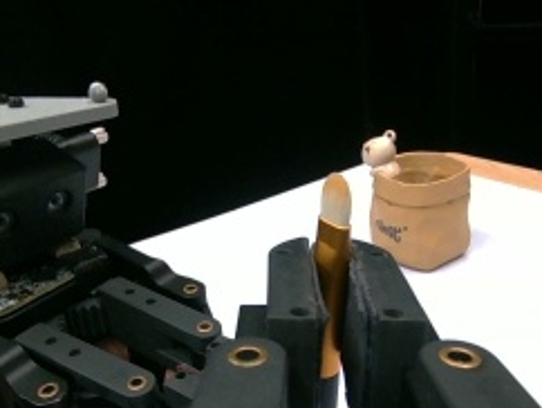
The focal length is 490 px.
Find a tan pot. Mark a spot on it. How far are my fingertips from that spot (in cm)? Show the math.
Where the fingertips would meet: at (322, 290), depth ≈ 11.2 cm
Tan pot: at (422, 198), depth ≈ 37.2 cm
Ahead = object depth - fingertip depth = 37.2 - 11.2 = 26.0 cm
Right of the fingertips ≈ 9.7 cm
Down from the fingertips ≈ -5.5 cm
Total distance = √(ahead² + right² + down²) = √(26.0² + 9.7² + (-5.5)²) = 28.3 cm
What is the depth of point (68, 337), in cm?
13.6
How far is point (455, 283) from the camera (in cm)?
37.7
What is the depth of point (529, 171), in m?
0.59
